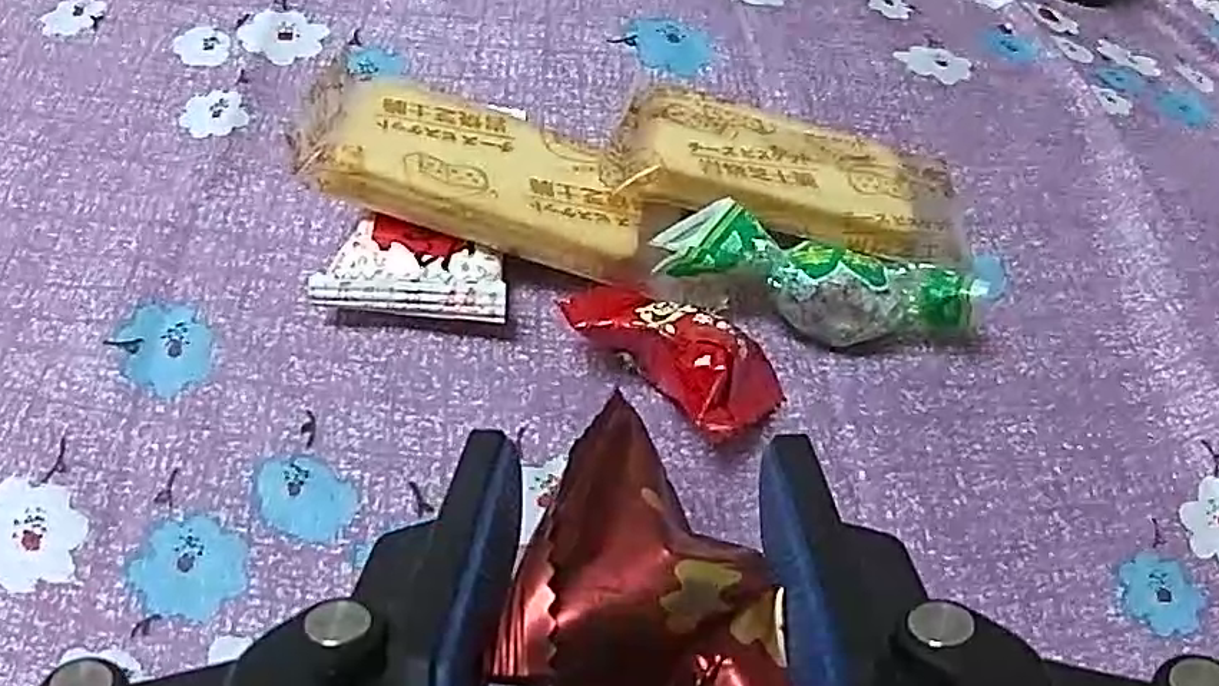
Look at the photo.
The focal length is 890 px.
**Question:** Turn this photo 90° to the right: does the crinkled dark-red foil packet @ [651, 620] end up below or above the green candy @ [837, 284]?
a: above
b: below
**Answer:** a

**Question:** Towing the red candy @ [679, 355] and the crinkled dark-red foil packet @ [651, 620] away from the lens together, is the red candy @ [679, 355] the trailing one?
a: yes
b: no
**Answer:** b

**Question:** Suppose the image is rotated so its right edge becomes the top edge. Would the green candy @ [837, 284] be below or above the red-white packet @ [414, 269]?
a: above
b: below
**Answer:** a

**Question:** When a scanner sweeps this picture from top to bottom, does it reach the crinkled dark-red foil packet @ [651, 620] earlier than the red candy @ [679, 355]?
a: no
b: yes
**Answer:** a

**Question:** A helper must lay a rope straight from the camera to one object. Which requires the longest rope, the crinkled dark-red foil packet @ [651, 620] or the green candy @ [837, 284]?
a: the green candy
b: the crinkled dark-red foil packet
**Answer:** a

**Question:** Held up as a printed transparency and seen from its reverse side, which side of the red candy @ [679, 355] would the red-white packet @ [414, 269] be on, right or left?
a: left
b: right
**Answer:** b

